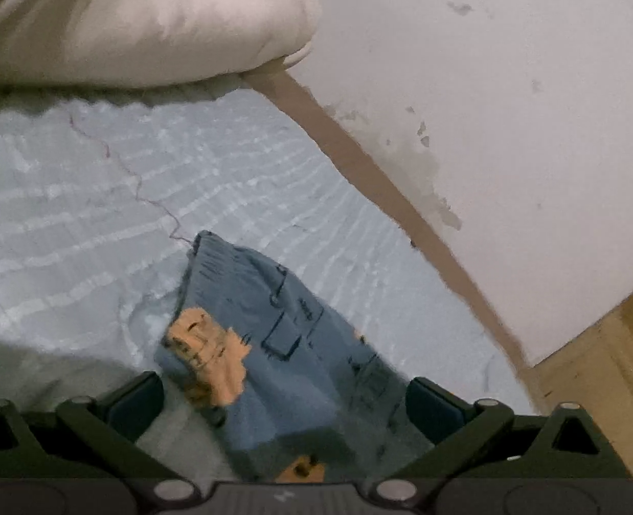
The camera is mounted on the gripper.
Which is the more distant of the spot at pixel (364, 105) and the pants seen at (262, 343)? The spot at pixel (364, 105).
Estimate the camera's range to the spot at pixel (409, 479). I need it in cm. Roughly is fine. 6 centimetres.
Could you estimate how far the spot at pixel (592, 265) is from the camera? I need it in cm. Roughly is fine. 128 centimetres.
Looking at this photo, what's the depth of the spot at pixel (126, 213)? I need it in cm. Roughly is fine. 20 centimetres.
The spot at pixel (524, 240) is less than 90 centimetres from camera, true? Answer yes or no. No.
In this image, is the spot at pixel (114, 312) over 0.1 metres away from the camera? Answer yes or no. Yes.
